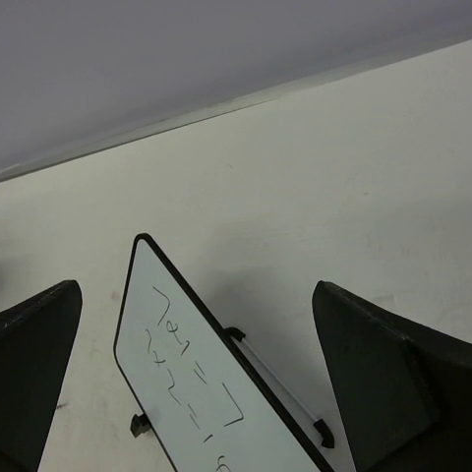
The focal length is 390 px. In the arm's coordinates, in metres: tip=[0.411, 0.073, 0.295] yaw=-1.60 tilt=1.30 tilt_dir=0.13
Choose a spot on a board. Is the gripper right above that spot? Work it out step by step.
Board: at (216, 418)
Going straight down, the gripper lands at: (338, 350)
Offset right in the picture ≈ -0.084 m
Offset up in the picture ≈ -0.058 m
Picture right, in the arm's axes = (cos(yaw), sin(yaw)) = (cos(-1.60), sin(-1.60)) = (-0.029, -1.000)
Picture up, in the arm's axes = (-sin(yaw), cos(yaw)) = (1.000, -0.029)
Move = offset right × picture right + offset up × picture up = -0.084 × (-0.029, -1.000) + (-0.058) × (1.000, -0.029) = (-0.056, 0.086) m
Goal = tip + move = (0.411, 0.073) + (-0.056, 0.086) = (0.355, 0.159) m
Length of the move = √((-0.056)² + 0.086²) = 0.103 m
Lined up (within 0.02 m)? 0.103 ≥ 0.02, so no
